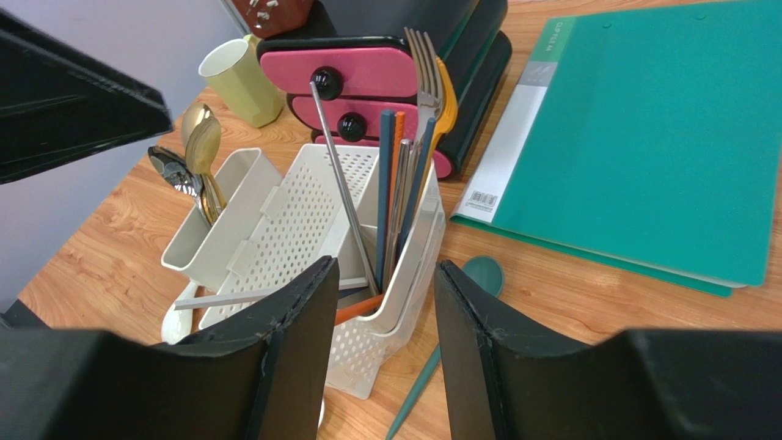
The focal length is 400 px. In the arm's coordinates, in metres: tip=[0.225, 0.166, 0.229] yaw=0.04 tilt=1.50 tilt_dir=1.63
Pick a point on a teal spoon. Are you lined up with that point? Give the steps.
Teal spoon: pixel (481, 267)
Spot straight below the gripper: (471, 385)
Gap right in the picture ≈ 0.022 m
Gap up in the picture ≈ 0.099 m
Picture right, in the arm's axes = (cos(yaw), sin(yaw)) = (cos(0.04), sin(0.04)) = (0.999, 0.040)
Picture up, in the arm's axes = (-sin(yaw), cos(yaw)) = (-0.040, 0.999)
Move = gap right × picture right + gap up × picture up = 0.022 × (0.999, 0.040) + 0.099 × (-0.040, 0.999) = (0.018, 0.100) m
Target = tip + move = (0.225, 0.166) + (0.018, 0.100) = (0.243, 0.266) m
Distance to move = √(0.018² + 0.100²) = 0.102 m
Lined up (within 0.02 m)? 0.102 ≥ 0.02, so no
